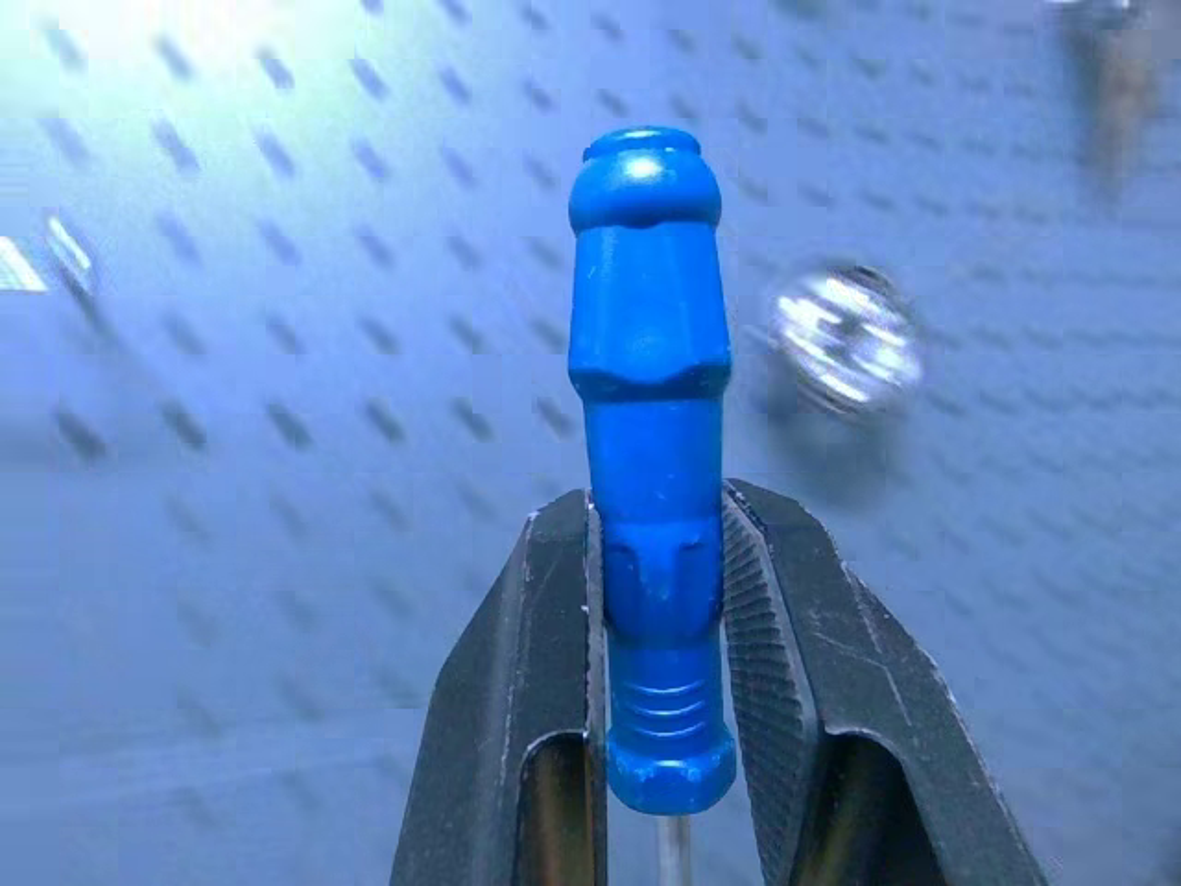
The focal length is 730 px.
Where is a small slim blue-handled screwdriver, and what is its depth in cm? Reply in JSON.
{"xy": [650, 340], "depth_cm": 8.9}
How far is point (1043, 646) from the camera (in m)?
0.290
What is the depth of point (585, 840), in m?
0.061
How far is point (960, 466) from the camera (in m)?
0.273
